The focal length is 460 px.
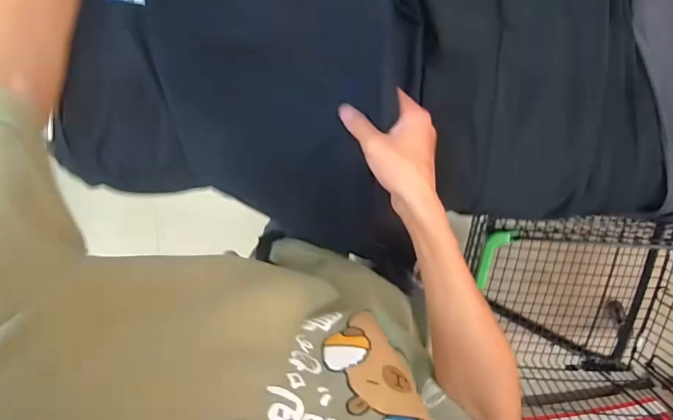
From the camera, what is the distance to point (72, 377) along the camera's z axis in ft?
0.572

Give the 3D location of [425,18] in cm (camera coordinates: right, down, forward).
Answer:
(10.2, -21.6, 47.7)

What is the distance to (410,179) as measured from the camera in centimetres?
39.4

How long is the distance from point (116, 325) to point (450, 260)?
27.6 cm

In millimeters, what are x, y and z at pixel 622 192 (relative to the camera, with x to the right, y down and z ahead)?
(319, -12, 433)

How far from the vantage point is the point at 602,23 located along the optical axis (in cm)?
42.1

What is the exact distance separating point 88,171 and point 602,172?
0.603 metres

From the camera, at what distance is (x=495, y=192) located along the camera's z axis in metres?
0.453

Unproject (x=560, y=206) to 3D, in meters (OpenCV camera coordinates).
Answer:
(0.239, 0.001, 0.446)

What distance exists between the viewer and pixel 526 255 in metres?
0.882

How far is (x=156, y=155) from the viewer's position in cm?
49.2

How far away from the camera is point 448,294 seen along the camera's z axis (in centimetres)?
38.7

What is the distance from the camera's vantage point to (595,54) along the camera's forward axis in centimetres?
41.8

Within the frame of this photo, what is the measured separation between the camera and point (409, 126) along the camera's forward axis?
0.405 m

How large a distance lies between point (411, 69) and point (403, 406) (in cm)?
34.0
